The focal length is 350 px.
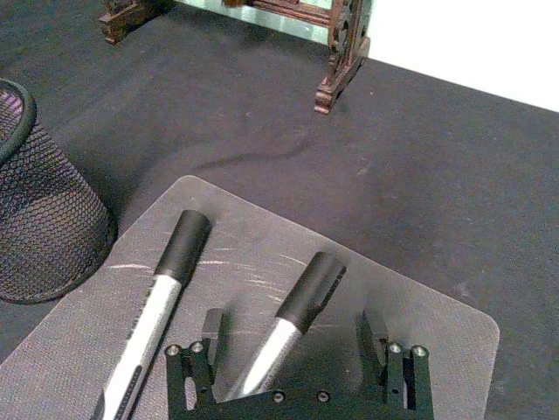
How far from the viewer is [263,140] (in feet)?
0.904

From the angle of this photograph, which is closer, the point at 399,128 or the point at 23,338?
the point at 23,338

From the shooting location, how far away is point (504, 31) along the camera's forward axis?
265 millimetres

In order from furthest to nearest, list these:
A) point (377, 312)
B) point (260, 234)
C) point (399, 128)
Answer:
point (399, 128) > point (260, 234) > point (377, 312)

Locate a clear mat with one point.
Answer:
[418,310]

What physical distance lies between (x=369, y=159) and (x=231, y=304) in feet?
0.483

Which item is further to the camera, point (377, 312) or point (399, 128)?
point (399, 128)

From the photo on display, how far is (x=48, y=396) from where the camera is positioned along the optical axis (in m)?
0.174

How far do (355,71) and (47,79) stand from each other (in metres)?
0.295

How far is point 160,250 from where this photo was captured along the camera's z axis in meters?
0.219

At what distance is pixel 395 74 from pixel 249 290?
246 millimetres

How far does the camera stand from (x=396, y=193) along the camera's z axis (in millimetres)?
242

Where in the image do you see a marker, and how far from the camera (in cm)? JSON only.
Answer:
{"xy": [310, 280], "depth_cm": 18.5}

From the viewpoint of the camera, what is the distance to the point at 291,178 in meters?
0.252

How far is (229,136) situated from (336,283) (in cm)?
15.2

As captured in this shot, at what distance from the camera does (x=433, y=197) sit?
239 millimetres

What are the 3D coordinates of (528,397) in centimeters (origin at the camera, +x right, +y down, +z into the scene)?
(12.5, 9.3, 17.0)

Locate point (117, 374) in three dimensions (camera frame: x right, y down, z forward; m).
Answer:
(-0.077, 0.079, 0.164)

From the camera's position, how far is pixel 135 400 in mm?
171
